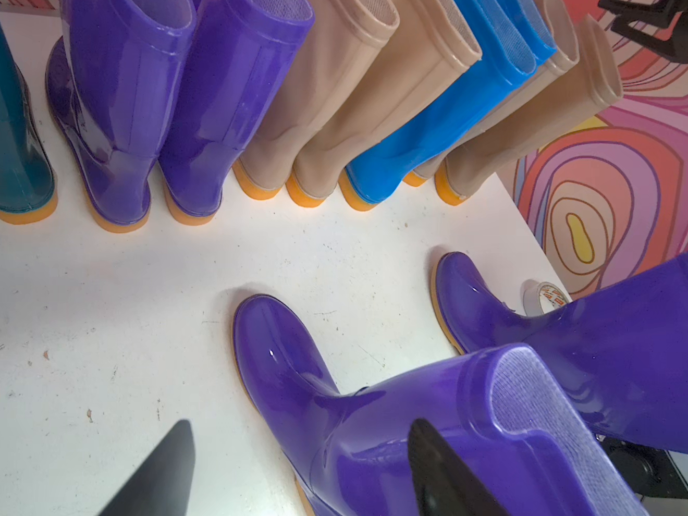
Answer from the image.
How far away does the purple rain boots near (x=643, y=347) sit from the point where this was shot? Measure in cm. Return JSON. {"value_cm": 37}
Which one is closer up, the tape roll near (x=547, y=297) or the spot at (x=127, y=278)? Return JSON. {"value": "spot at (x=127, y=278)"}
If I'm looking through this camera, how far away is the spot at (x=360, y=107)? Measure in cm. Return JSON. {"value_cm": 36}
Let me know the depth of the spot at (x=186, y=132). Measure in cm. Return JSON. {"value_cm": 28}
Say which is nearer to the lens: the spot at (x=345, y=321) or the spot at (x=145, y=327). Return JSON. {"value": "spot at (x=145, y=327)"}
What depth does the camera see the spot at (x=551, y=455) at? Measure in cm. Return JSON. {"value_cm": 17}
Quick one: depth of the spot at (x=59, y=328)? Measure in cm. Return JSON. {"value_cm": 29}
